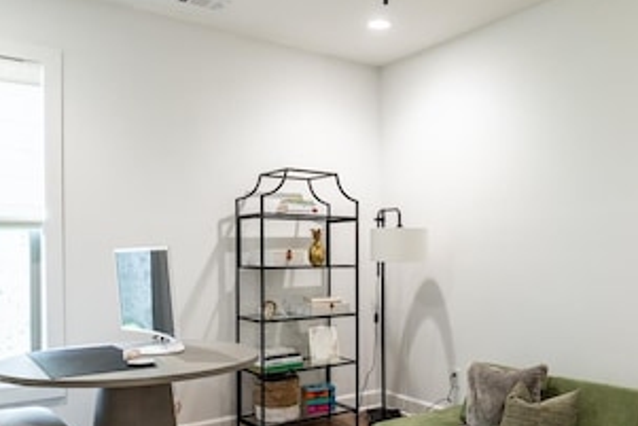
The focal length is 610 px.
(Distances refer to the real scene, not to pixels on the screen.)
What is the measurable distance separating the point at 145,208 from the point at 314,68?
5.74 feet

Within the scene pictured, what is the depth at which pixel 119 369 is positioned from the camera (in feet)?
8.78

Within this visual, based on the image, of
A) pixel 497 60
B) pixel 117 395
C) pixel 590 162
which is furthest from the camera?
pixel 497 60

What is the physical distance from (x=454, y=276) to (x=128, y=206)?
7.55 ft

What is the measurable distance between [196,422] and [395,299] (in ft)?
5.89

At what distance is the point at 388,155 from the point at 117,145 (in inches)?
84.0

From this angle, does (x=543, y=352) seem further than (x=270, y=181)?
No

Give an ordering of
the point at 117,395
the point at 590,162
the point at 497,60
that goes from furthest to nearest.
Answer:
the point at 497,60, the point at 590,162, the point at 117,395

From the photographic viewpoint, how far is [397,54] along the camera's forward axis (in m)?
4.90

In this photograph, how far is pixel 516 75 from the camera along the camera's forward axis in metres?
4.00

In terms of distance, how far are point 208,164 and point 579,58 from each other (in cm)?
253

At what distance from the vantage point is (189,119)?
433 centimetres

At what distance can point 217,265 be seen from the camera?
4391 millimetres

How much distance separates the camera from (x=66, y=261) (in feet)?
12.5

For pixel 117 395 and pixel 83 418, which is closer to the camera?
pixel 117 395

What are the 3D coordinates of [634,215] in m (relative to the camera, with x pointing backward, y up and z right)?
(-3.23, -0.02, 1.76)

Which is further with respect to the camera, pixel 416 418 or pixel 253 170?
pixel 253 170

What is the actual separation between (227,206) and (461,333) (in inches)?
75.7

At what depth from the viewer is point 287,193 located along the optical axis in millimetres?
4720

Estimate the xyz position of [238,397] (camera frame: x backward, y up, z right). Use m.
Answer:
(-4.28, -1.32, -0.56)

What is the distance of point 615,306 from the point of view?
328 centimetres

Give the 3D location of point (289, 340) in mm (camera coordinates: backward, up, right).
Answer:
(-4629, -990, -213)

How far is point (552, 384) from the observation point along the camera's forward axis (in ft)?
10.9
